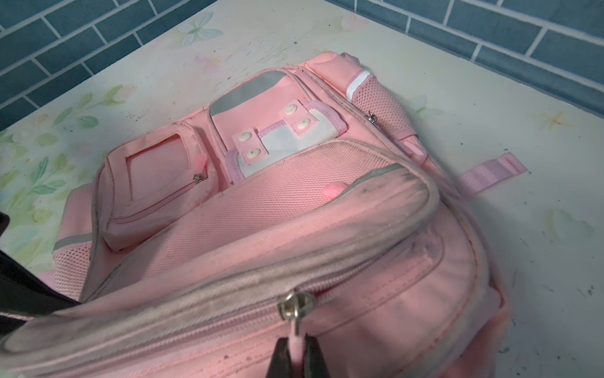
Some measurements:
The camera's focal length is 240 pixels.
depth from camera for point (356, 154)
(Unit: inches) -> 8.0 inches, roughly.
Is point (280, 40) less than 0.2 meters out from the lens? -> no
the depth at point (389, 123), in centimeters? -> Maybe 26.0 centimeters.
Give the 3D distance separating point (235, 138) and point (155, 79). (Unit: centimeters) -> About 31.3 centimeters.
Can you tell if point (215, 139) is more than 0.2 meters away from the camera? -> yes
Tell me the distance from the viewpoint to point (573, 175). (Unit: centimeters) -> About 27.7 centimeters from the camera.
